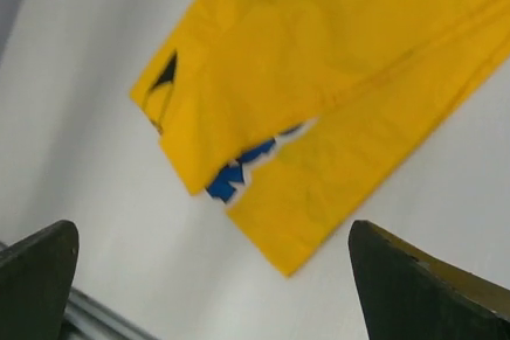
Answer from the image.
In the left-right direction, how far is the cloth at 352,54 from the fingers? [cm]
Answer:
right: 12.6
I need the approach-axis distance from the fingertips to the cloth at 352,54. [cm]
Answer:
27.4
